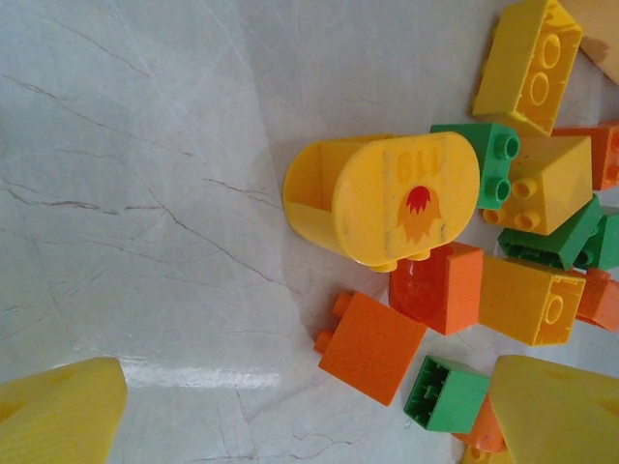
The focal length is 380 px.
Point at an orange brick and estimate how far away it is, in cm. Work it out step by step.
Position in the image: (370, 350)
Edges: (347, 383), (387, 308)
Span in the image = √((387 - 347)² + (383 - 308)²) = 85 px
True span ≈ 3.1 cm
Depth = focal length · true span / span in the image = 380 · 3.1 / 85 = 13.9 cm
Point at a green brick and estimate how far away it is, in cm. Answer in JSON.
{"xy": [555, 250], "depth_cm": 17.6}
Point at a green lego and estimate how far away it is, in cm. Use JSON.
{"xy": [448, 393], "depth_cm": 17.9}
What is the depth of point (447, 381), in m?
0.177
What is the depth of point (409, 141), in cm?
11.4
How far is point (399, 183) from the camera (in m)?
0.115
